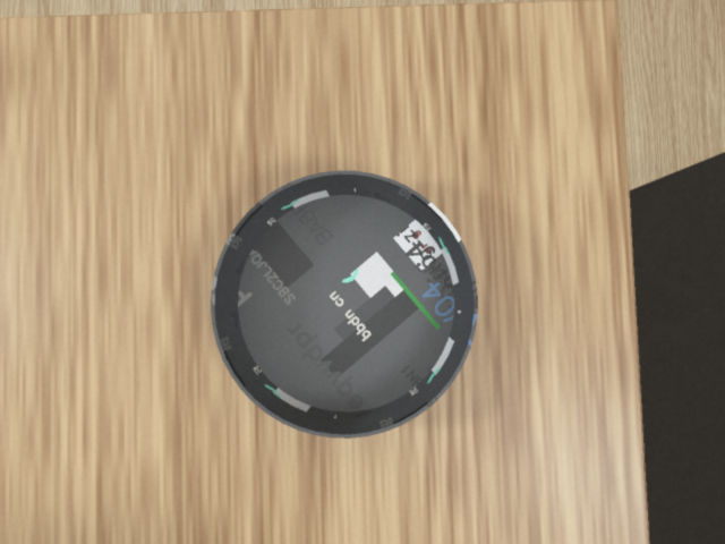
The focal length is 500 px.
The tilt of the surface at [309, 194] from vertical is 12 degrees.
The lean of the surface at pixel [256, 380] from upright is 11 degrees.
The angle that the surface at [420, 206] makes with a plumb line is 8 degrees.
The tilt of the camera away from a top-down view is 3 degrees.
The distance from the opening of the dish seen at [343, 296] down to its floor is 0.030 meters.
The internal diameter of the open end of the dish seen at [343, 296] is 0.133 meters.
